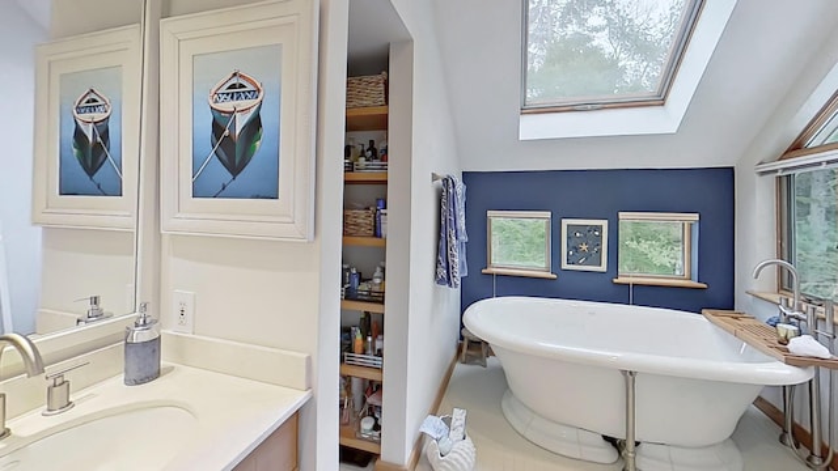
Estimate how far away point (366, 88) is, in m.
1.863
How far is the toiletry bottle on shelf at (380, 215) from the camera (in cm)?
191.0
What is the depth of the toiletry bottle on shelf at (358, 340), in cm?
196.3
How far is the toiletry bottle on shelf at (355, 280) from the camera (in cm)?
198.2
